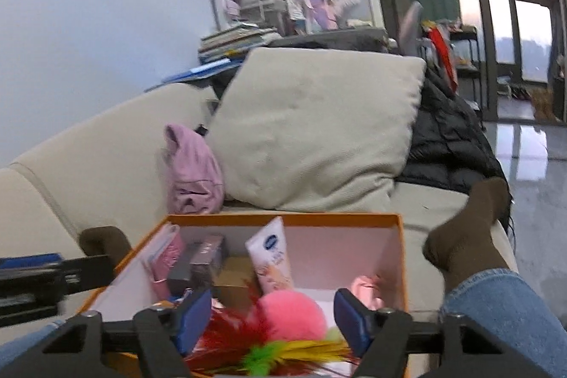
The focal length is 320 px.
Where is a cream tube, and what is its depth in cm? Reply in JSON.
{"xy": [266, 247], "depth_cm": 34.0}
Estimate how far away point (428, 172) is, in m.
0.564
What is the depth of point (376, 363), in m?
0.064
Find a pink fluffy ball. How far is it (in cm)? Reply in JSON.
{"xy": [296, 318], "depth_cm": 29.0}
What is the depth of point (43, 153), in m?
0.459
